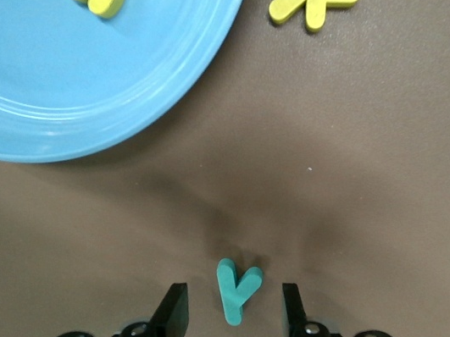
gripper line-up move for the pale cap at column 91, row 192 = Can't see any pale cap.
blue plate (x, y) = column 108, row 97
